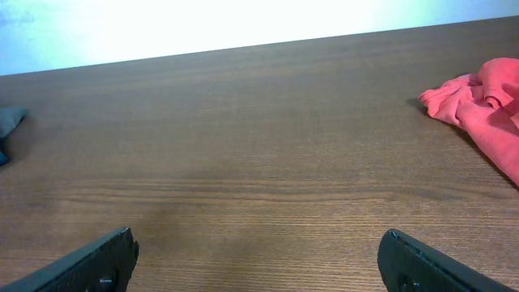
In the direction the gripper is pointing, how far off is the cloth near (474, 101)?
240 millimeters along the approach axis.
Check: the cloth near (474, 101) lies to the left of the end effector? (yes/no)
no
